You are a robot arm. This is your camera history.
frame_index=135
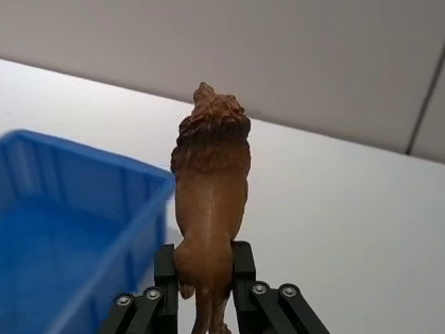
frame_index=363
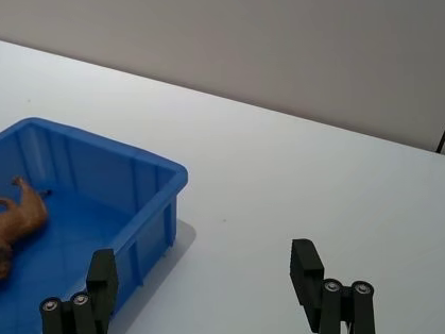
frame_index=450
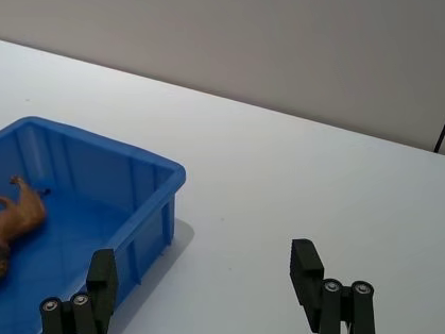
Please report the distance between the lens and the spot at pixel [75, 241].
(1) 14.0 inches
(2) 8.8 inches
(1)
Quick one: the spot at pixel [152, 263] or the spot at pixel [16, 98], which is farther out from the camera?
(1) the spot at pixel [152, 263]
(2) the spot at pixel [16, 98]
(2)
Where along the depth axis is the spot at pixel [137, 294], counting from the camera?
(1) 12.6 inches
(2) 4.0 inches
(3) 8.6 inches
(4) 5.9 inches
(1)
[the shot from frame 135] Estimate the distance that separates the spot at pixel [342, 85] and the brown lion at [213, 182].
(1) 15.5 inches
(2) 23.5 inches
(1)
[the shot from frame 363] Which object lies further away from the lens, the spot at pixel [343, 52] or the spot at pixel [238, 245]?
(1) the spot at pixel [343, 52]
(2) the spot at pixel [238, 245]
(1)
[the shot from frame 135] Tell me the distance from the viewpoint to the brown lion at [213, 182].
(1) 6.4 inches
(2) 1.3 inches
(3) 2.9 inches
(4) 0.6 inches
(1)
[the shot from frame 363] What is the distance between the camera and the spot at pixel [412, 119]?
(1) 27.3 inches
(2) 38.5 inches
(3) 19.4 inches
(3)
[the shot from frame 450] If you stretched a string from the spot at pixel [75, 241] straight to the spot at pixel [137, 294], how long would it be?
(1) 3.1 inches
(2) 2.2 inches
(1)
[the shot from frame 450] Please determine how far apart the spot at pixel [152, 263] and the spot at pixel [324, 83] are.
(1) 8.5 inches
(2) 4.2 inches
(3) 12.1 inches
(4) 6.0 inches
(3)
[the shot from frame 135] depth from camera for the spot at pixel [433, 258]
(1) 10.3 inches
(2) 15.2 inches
(2)
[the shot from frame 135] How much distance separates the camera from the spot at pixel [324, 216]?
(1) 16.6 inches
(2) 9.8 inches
(1)
